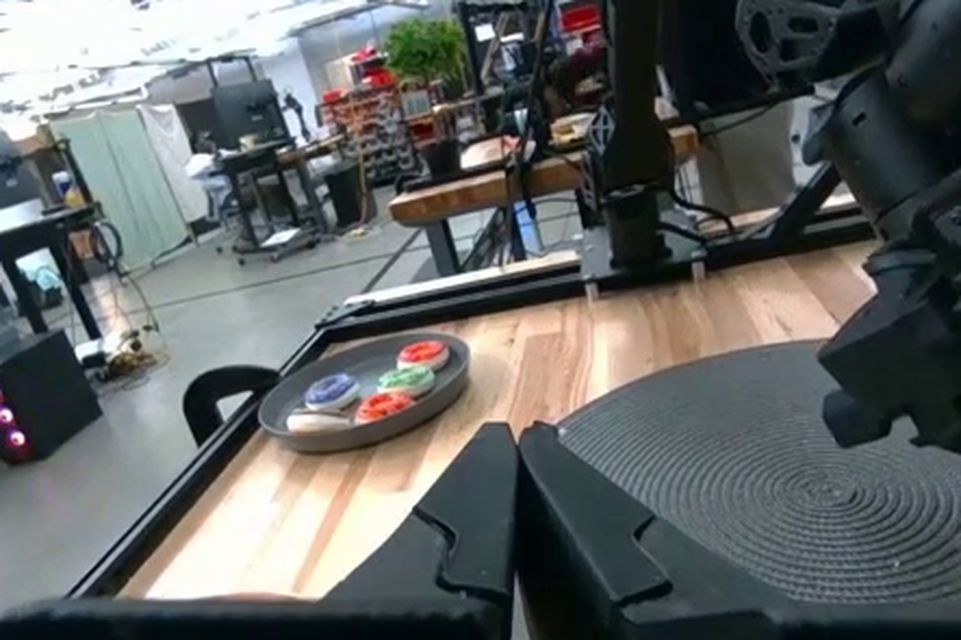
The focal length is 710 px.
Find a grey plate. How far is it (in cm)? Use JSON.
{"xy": [369, 359], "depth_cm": 73.6}
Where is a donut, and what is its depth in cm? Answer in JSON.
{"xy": [426, 354], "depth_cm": 67.1}
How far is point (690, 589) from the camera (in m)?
0.060
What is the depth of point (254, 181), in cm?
499.1
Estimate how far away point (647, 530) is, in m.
0.071
